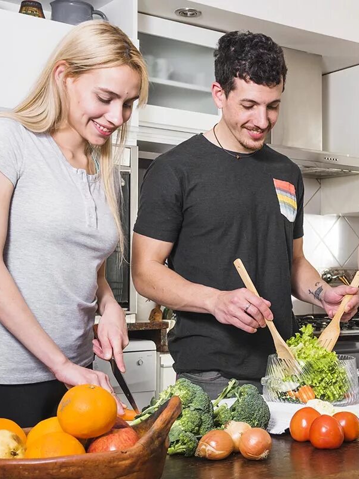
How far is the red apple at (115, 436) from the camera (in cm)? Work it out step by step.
Opposite edges: (88, 452), (125, 421)
True size ≈ 5.9 cm
Apparent size = √((125 − 88)² + (452 − 421)²) = 48 px
Focal length ≈ 700 px
Distance = focal length × true size / apparent size = 700 × 5.9 / 48 = 86.0 cm
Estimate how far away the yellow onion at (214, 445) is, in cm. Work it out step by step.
Opposite edges: (197, 446), (234, 445)
True size ≈ 5.8 cm
Apparent size = √((234 − 197)² + (446 − 445)²) = 37 px
Distance = focal length × true size / apparent size = 700 × 5.8 / 37 = 109.7 cm
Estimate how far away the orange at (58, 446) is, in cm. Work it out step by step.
Opposite edges: (24, 452), (83, 446)
True size ≈ 6.8 cm
Apparent size = √((83 − 24)² + (452 − 446)²) = 59 px
Distance = focal length × true size / apparent size = 700 × 6.8 / 59 = 80.7 cm
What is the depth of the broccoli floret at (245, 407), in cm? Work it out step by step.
Opposite edges: (213, 408), (269, 409)
True size ≈ 9.6 cm
Apparent size = √((269 − 213)² + (409 − 408)²) = 56 px
Distance = focal length × true size / apparent size = 700 × 9.6 / 56 = 120.0 cm
